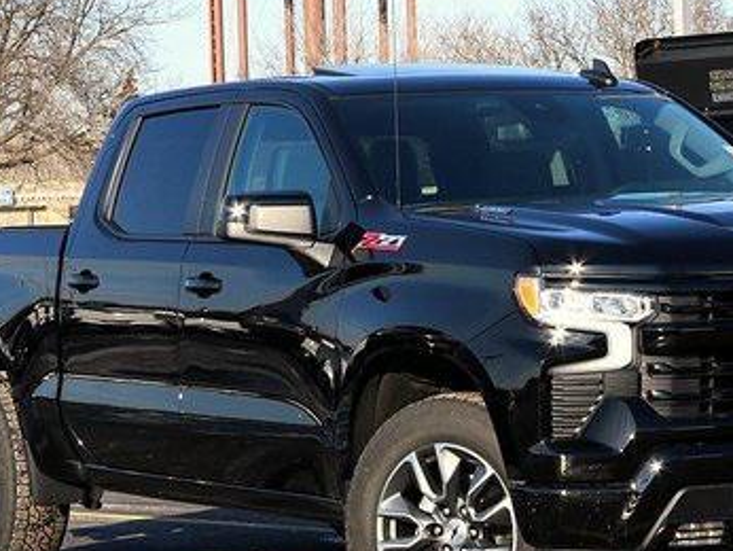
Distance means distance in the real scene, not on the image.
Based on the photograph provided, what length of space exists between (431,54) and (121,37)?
15.6 meters

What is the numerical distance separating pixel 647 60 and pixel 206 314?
438 inches

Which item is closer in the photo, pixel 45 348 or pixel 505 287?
pixel 505 287

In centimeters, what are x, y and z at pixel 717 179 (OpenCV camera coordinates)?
(123, -34, 863)

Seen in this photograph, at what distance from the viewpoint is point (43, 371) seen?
9.85m

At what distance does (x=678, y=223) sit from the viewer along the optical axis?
24.1 feet

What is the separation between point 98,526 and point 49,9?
48956mm

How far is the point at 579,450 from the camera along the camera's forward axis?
7054 mm

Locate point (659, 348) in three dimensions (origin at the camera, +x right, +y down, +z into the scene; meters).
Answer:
(0.84, 0.21, 7.03)

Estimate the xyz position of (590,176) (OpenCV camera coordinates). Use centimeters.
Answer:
(76, -34, 846)

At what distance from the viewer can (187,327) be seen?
28.8 feet

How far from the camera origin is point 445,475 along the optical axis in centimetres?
754

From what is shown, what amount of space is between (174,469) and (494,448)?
2004mm

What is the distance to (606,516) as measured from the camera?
6.98 m

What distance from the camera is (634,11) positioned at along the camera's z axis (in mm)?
73318

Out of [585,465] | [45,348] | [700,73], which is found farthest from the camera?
[700,73]

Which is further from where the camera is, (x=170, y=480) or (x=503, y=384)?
(x=170, y=480)

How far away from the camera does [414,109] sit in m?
8.64

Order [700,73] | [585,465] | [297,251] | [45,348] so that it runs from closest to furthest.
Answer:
1. [585,465]
2. [297,251]
3. [45,348]
4. [700,73]

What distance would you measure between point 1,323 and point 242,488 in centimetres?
192

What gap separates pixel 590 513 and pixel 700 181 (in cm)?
194

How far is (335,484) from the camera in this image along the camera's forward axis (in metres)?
8.13

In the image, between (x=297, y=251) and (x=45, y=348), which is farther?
(x=45, y=348)
